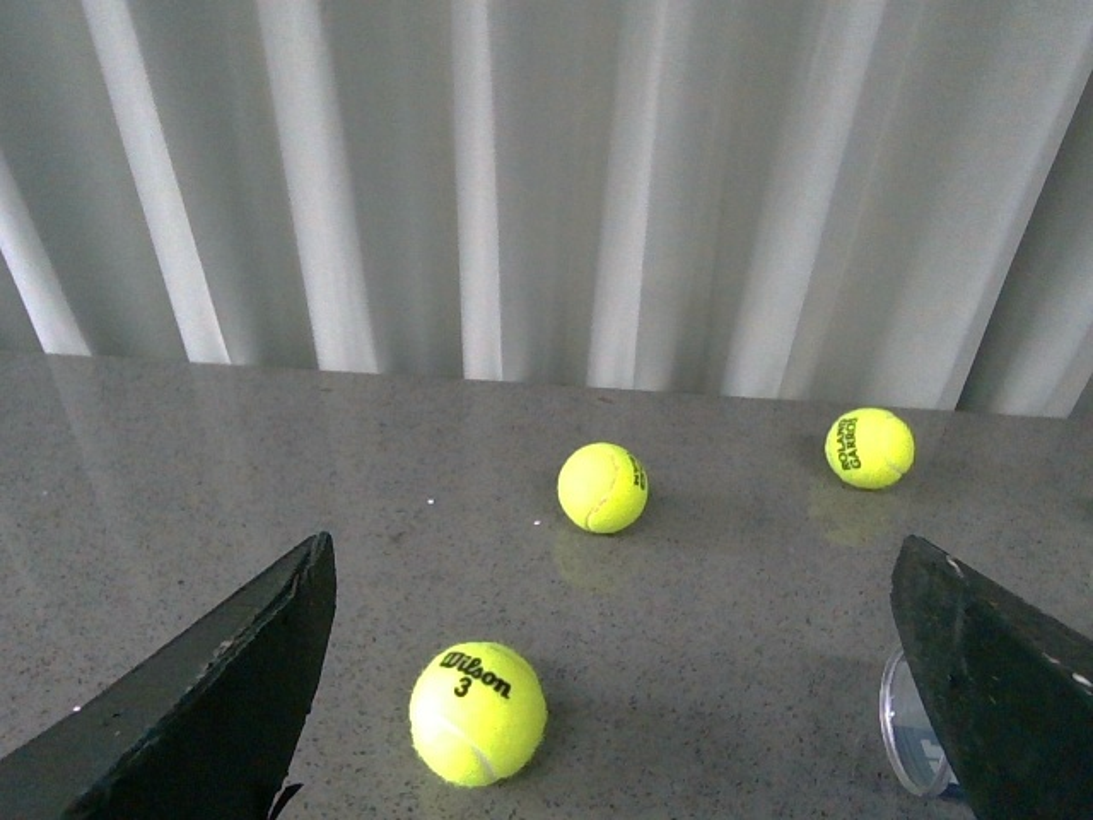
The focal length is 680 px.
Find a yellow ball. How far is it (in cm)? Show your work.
Position in the image: (475, 701)
Endpoints: (478, 643), (478, 784)
Apparent size = 784 - 643 = 141 px
Real size ≈ 6.6 cm
Distance from the camera = focal length × real size / apparent size = 680 × 6.6 / 141 = 31.8 cm
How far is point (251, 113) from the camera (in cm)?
61.7
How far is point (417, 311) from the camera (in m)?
0.719
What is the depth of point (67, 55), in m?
0.591
